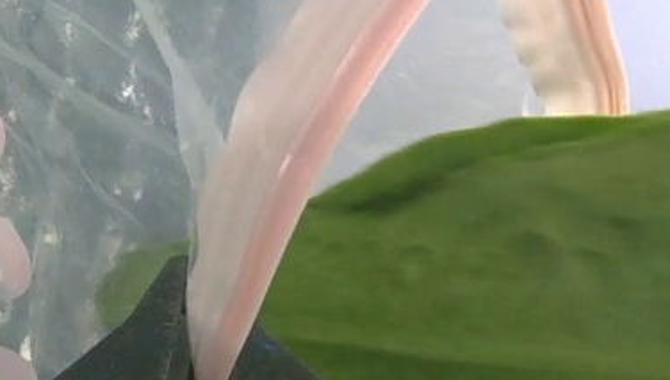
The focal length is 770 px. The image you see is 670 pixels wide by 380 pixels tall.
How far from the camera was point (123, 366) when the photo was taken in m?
0.09

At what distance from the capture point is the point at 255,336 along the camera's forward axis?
105 mm

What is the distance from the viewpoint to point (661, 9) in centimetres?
78.7

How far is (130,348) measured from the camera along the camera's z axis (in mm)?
97
